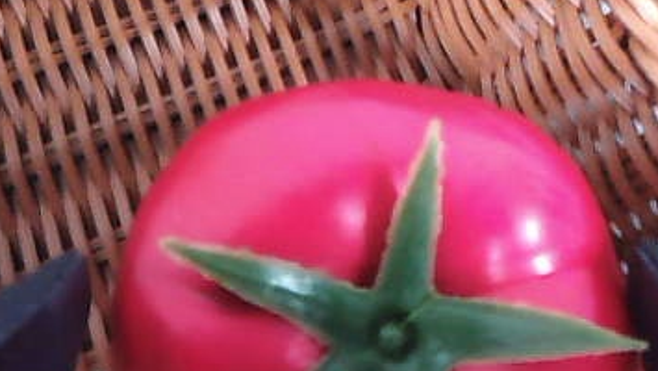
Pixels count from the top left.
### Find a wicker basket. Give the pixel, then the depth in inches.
x=571, y=49, 6.1 inches

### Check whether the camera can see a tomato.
Yes.

